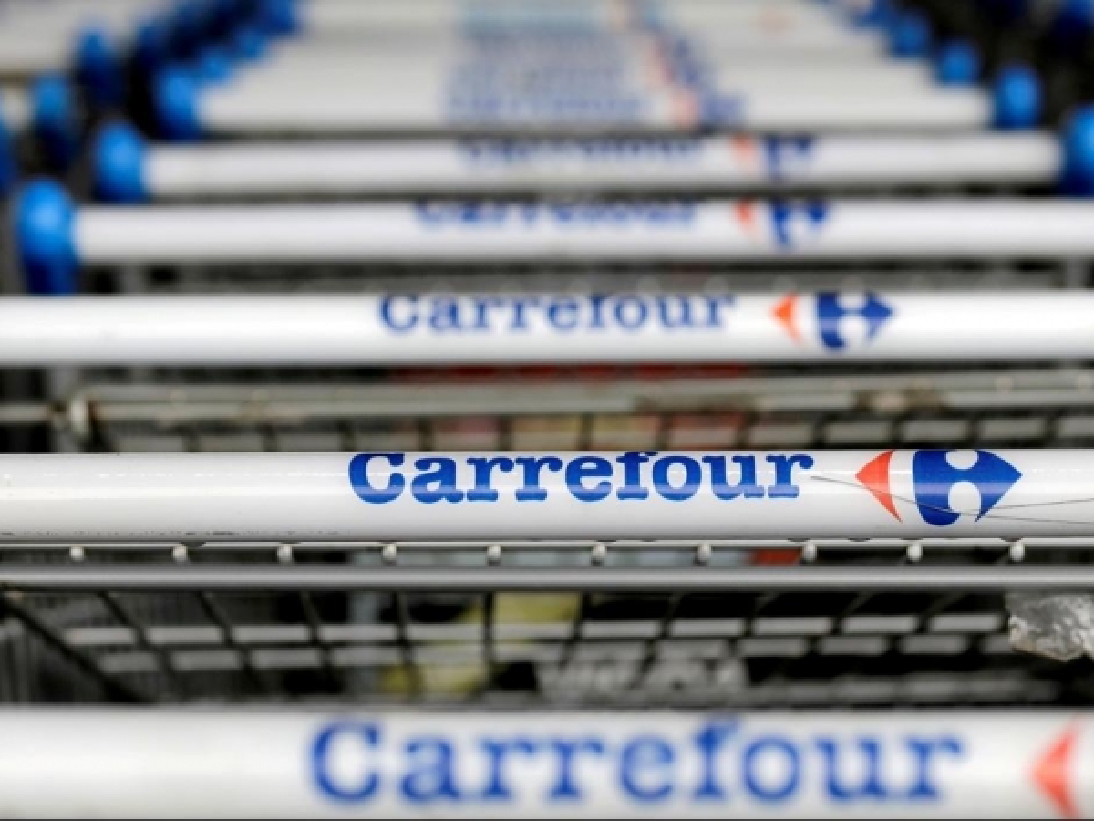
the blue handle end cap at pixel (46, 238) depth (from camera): 36.4 in
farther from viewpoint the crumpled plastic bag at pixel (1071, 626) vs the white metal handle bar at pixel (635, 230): the white metal handle bar
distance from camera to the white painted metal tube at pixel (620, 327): 33.7 in
